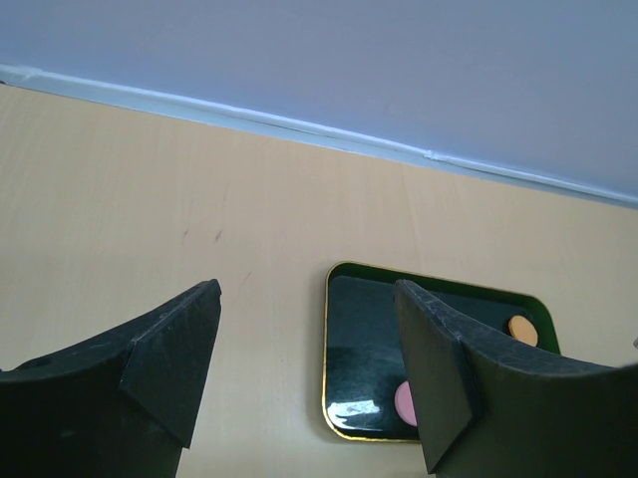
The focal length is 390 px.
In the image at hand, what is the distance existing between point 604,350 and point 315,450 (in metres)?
0.434

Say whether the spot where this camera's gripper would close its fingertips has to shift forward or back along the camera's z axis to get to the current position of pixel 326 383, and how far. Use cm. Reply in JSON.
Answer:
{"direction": "forward", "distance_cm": 23.3}

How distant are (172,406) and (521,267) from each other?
55.2cm

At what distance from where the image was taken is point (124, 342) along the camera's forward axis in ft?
0.284

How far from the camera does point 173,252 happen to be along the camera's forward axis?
15.56 inches

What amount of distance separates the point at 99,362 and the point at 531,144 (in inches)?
26.54

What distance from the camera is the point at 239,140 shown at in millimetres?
488

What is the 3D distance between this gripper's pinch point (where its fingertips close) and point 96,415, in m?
0.089

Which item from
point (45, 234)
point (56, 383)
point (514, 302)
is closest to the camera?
point (56, 383)

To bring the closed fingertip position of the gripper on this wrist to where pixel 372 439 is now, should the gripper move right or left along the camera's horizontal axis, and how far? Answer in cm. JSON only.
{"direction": "right", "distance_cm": 5.3}

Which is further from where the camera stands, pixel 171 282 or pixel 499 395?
pixel 171 282

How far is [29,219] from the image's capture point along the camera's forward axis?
364 mm

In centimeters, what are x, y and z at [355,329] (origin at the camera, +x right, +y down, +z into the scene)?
(3.6, 9.1, 42.1)

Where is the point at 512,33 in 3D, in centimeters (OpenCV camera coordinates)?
(21.3, -23.6, 43.1)

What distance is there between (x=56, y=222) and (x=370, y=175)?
367 millimetres

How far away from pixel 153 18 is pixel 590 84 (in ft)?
1.756

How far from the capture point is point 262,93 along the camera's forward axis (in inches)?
19.51

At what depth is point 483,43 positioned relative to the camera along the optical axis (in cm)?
44.2

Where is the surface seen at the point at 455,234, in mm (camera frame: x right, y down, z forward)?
(183, -14, 535)

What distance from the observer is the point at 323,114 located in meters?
0.533

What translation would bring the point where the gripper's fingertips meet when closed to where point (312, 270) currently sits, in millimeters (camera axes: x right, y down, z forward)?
(-5, 13, 288)

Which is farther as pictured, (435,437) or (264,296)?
(264,296)

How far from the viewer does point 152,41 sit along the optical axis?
0.424m

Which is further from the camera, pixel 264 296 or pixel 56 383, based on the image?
pixel 264 296

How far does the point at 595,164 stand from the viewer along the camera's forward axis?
65.8 centimetres

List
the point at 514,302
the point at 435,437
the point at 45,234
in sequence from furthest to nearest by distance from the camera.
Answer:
1. the point at 514,302
2. the point at 45,234
3. the point at 435,437

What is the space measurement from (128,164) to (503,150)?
21.28 inches
